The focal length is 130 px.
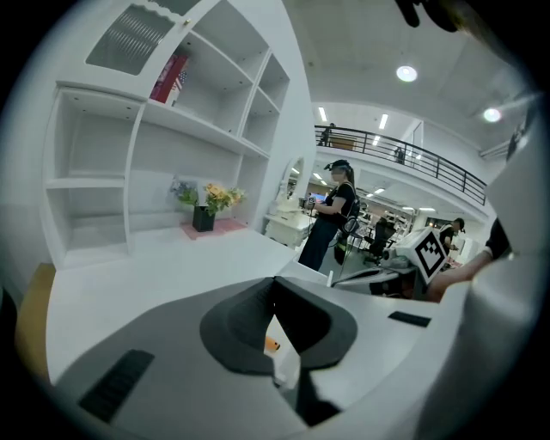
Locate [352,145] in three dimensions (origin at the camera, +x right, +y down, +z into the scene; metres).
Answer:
(2.564, -2.324, 3.496)

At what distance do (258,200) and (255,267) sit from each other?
1.605ft

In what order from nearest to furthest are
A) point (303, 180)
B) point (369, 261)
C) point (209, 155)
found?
point (209, 155) → point (303, 180) → point (369, 261)

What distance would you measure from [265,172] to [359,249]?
3.706 metres

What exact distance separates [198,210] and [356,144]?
4.886 meters

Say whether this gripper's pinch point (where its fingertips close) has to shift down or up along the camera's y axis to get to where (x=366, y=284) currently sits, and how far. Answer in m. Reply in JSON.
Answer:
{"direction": "down", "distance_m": 0.045}

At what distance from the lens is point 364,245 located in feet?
10.924

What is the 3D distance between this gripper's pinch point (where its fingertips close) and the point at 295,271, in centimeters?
68.3

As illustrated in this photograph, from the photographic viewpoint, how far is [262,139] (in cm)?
80.3

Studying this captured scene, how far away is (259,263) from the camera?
553 millimetres

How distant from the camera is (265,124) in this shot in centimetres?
78.2

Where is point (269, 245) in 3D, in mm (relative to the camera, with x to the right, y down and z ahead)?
(-24, 167, 759)

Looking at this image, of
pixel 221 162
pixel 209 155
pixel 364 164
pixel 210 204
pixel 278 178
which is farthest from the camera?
pixel 364 164

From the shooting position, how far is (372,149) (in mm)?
3284

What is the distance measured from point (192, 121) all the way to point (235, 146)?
32.0 centimetres

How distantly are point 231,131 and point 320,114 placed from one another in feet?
18.022

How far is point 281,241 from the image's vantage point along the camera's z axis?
141.9 cm

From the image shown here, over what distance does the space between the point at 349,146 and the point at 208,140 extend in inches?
180.55

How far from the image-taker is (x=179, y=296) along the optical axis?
0.275m

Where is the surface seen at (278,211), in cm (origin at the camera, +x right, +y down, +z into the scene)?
(6.3, -6.5, 151.7)

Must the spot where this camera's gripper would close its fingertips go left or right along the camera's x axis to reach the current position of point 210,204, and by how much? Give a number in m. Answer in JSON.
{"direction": "left", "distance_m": 0.310}

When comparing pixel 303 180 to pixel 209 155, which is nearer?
pixel 209 155

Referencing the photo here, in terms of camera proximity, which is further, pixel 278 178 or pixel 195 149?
pixel 278 178

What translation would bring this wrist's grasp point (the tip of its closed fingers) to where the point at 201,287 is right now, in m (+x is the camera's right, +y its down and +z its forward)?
(-0.226, 0.159, 0.225)

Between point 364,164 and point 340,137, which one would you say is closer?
point 364,164

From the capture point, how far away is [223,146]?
72.3cm

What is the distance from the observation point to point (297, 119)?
1.352 m
